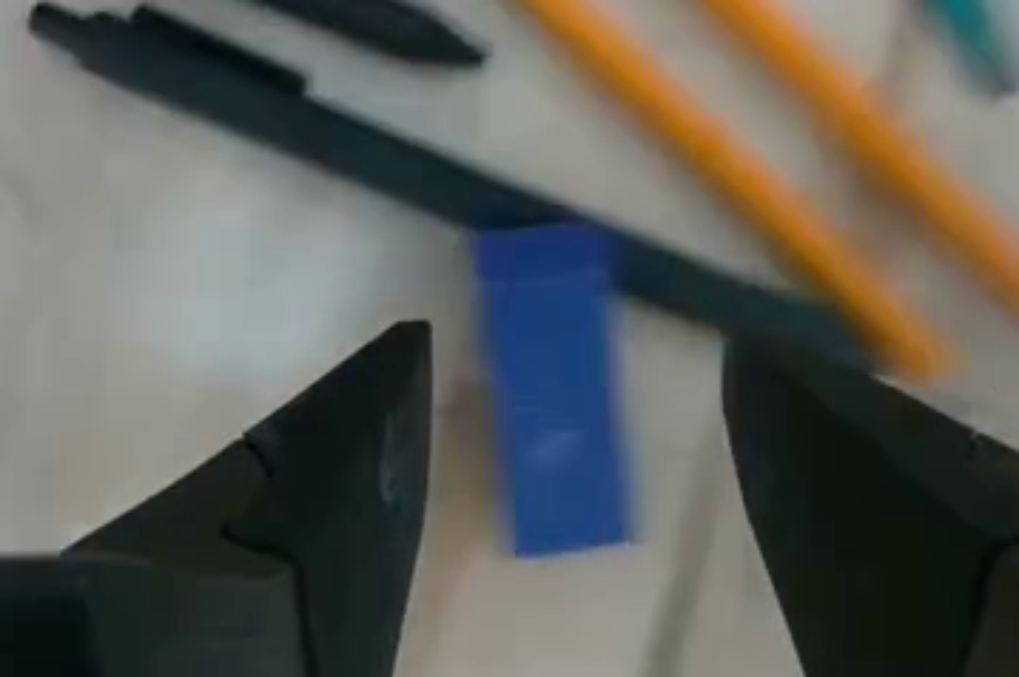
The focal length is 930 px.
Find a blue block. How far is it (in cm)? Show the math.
Location: (545, 268)
Opposite edges: (540, 230), (575, 549)
Span in pixels = sqrt((575 - 540)^2 + (549 - 230)^2) = 321 px
Actual span: about 4.8 cm
Distance = focal length * actual span / span in pixels = 930 * 4.8 / 321 = 13.9 cm
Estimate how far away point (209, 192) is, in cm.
14.8
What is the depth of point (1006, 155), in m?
0.163
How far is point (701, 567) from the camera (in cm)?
14.8
